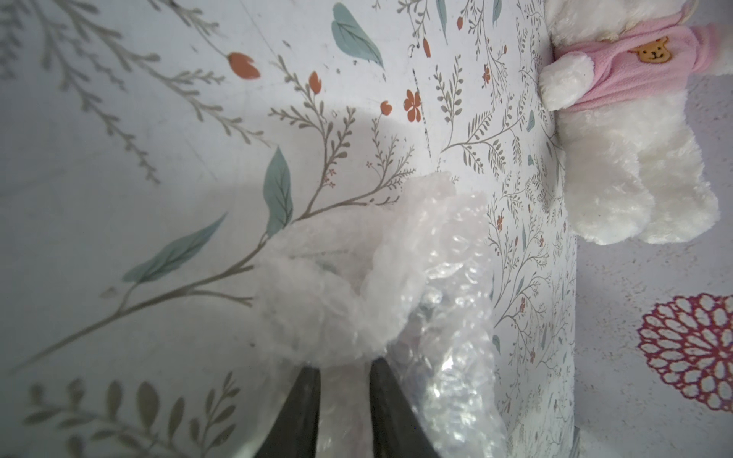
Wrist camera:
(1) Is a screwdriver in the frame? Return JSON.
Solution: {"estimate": false}
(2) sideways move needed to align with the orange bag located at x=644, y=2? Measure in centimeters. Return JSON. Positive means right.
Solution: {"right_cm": null}
